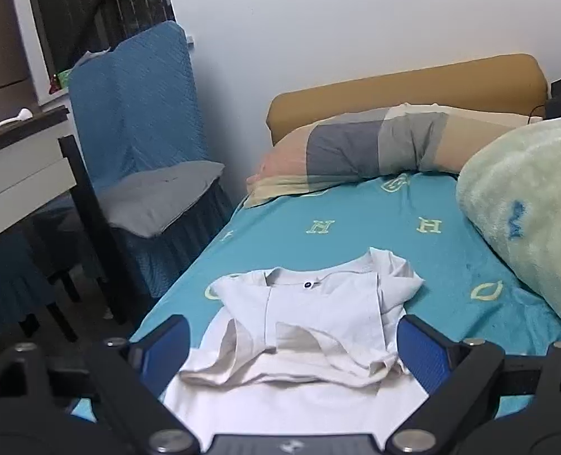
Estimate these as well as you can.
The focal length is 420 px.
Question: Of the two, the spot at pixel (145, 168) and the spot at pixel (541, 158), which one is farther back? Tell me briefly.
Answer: I'd go with the spot at pixel (145, 168).

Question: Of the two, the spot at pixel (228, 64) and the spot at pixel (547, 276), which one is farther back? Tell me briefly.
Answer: I'd go with the spot at pixel (228, 64).

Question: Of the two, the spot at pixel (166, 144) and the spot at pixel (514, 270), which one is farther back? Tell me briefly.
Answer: I'd go with the spot at pixel (166, 144).

